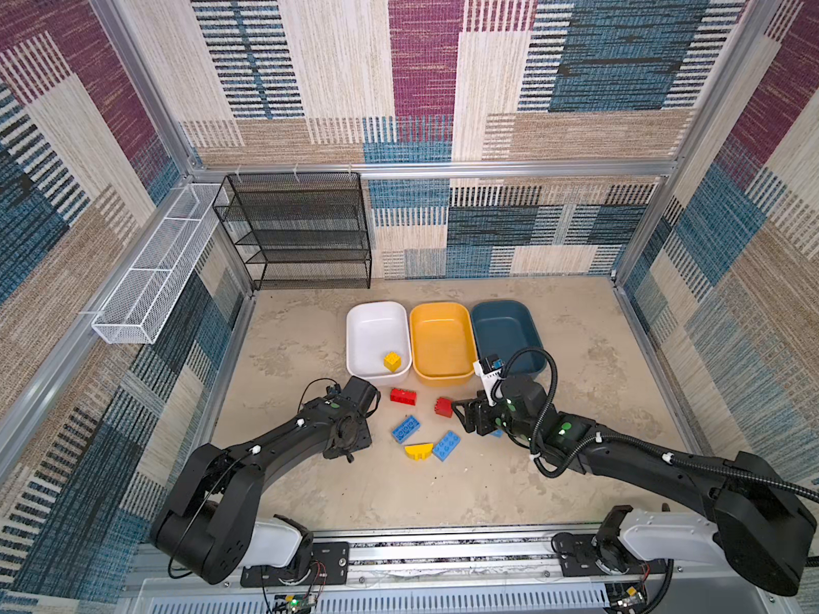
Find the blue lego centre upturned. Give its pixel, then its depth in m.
(407, 428), 0.908 m
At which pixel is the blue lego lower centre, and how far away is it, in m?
(449, 442), 0.887 m
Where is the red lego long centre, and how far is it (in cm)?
(396, 395), 95.4 cm
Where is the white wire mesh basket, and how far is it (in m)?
(194, 215), 0.912 m
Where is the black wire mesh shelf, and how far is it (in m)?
(290, 230), 1.122 m
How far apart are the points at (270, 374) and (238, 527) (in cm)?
63.3
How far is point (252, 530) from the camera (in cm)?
45.7
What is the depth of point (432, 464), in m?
0.871
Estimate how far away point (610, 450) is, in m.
0.554
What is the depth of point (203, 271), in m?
1.025
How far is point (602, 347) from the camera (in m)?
1.069
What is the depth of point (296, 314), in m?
1.163
